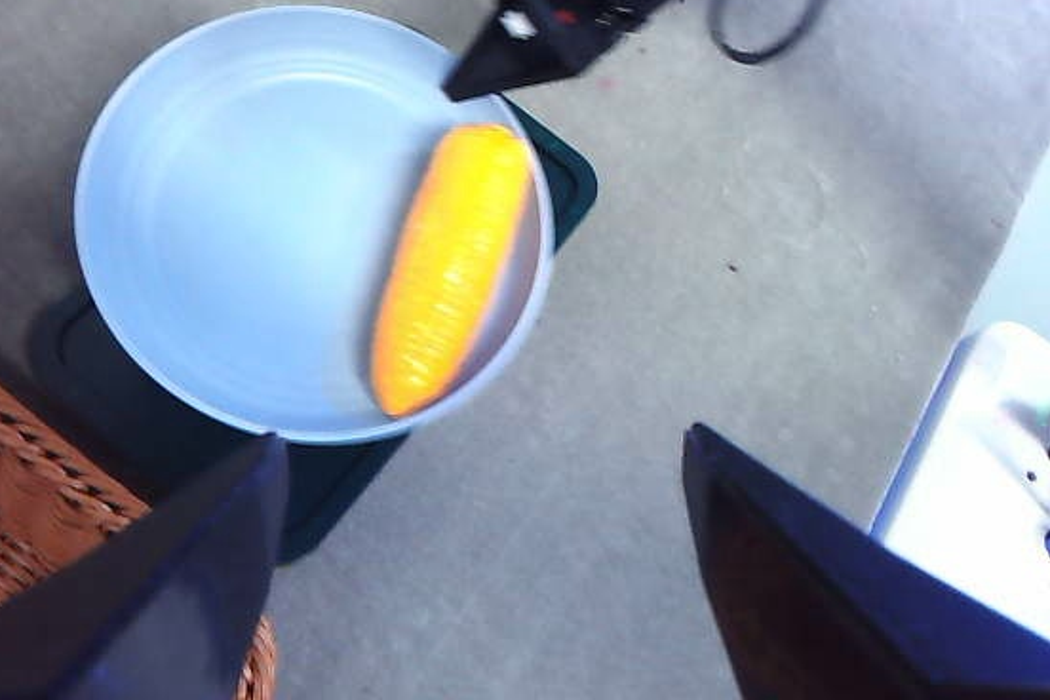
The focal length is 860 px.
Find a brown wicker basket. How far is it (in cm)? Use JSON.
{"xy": [40, 505], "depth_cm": 33.8}
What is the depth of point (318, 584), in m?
0.386
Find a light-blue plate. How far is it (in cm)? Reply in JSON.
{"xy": [255, 158], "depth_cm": 43.5}
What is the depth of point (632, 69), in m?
0.540
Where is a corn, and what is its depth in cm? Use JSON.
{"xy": [459, 233], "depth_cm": 40.6}
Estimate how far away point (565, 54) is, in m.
0.370
